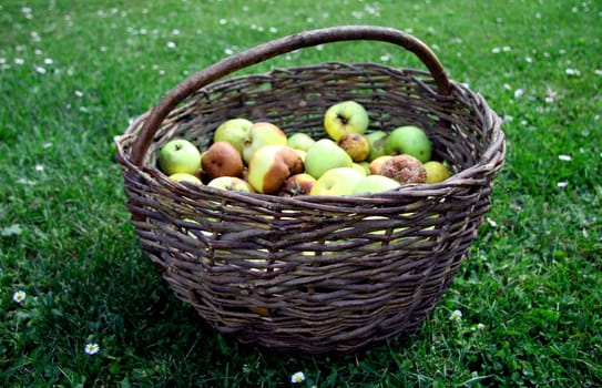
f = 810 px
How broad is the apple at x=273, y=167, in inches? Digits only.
3.0
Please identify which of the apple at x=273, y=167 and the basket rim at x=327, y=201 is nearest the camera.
basket rim
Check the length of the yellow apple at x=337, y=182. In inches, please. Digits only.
2.8
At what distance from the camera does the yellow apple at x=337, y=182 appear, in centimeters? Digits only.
101.7
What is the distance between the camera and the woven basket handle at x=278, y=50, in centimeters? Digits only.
94.5
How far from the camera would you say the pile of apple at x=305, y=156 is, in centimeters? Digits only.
115.4
